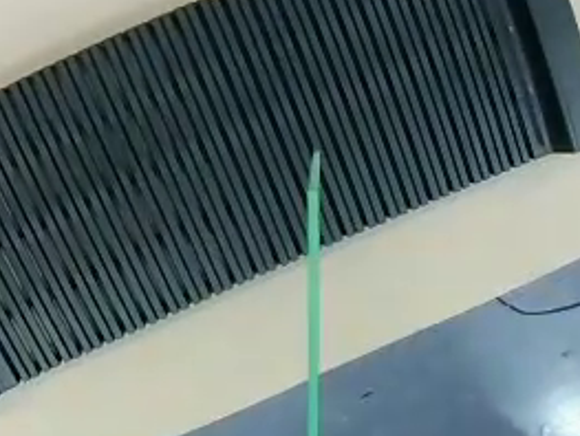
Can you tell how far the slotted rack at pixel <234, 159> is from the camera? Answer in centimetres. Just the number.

49.7

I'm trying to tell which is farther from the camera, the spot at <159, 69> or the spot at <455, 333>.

spot at <455, 333>

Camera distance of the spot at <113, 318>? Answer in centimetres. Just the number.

50.0

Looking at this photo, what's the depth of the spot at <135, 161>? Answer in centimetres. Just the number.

48.5

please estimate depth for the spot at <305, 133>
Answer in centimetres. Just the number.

50.2

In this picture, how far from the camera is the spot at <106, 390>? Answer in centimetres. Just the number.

52.7

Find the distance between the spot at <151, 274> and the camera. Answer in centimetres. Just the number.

50.1

